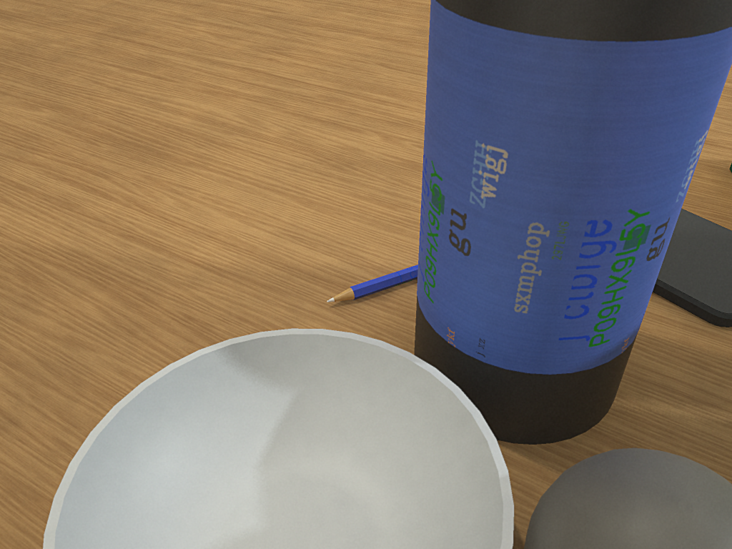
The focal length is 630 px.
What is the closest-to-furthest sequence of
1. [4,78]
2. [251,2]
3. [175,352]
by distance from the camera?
[175,352], [4,78], [251,2]

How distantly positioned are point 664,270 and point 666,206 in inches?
5.64

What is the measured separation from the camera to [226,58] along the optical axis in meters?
0.586

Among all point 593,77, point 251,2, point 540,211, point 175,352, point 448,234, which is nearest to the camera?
point 593,77

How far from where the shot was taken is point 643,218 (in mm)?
186

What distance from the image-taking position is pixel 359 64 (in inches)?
22.45

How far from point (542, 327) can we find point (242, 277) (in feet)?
0.572

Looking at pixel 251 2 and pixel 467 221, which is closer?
pixel 467 221

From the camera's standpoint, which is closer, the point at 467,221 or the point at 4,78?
the point at 467,221

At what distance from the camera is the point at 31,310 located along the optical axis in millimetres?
313

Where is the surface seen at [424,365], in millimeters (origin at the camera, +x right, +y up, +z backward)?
(21, -32, -224)

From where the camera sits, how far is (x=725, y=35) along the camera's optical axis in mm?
158

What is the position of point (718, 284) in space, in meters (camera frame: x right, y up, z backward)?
(0.171, -0.005, -0.308)

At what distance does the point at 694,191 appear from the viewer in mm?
392

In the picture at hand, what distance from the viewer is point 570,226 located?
0.183 m

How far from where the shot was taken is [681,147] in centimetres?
17.5

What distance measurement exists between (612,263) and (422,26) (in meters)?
0.524

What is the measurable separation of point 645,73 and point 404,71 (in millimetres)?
421

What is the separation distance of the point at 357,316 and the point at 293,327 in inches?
1.22

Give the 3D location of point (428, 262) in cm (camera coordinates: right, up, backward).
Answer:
(2.3, 0.4, -22.9)

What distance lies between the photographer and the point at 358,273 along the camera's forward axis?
0.332 m

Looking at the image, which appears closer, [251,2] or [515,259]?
[515,259]

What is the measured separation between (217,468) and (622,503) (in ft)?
0.457
